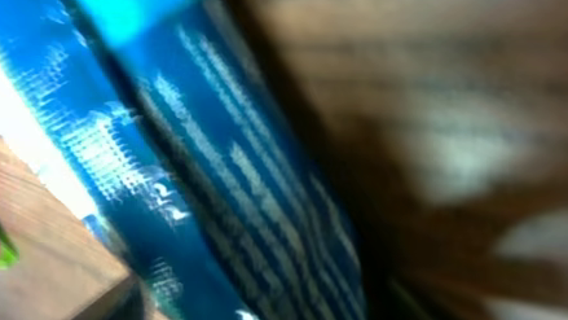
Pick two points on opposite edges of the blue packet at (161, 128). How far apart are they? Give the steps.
Physical span ≈ 3.9 cm
Edge pixels: (72, 211), (246, 50)
Span in pixels = √((246 - 72)² + (211 - 50)²) = 237 px
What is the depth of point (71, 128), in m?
0.062
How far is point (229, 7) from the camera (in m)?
0.077
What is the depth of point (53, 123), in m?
0.062
